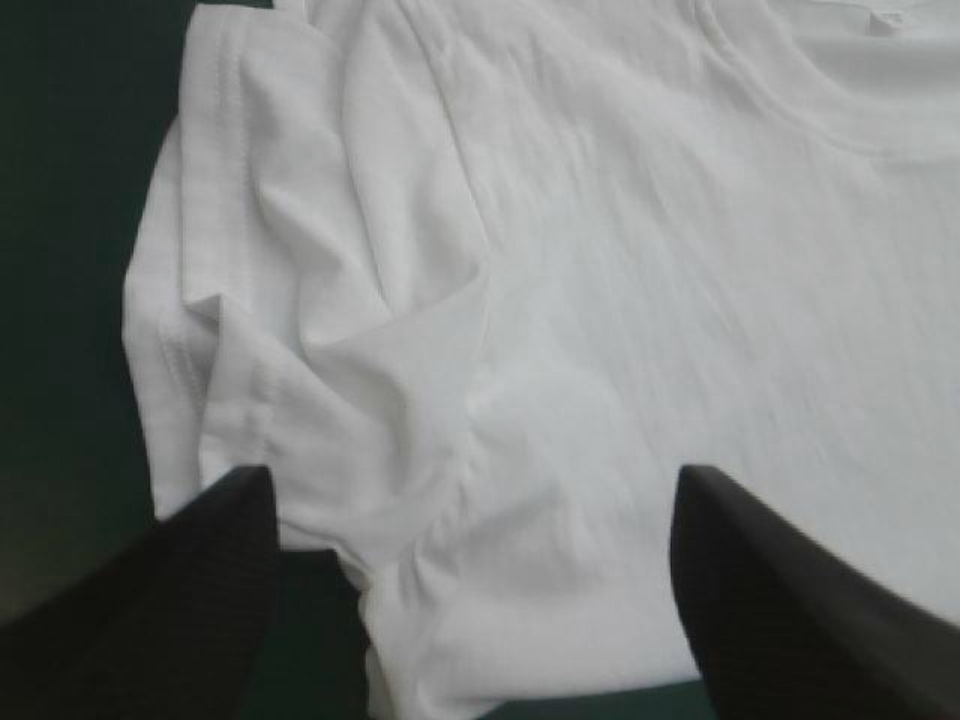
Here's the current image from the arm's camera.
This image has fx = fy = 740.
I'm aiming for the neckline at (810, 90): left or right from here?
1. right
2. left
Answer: 1. right
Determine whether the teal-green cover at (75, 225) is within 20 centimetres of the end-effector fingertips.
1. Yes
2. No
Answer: 1. Yes
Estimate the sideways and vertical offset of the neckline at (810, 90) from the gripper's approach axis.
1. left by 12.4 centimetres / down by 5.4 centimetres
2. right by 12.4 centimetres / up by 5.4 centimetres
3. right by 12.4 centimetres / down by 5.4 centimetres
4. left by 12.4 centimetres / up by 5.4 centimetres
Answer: 2. right by 12.4 centimetres / up by 5.4 centimetres
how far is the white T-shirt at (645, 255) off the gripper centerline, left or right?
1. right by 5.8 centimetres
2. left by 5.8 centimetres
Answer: 1. right by 5.8 centimetres
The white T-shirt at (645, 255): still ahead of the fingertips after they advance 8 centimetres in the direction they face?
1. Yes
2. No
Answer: 1. Yes
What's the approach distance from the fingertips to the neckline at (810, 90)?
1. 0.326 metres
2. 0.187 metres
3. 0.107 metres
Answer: 2. 0.187 metres
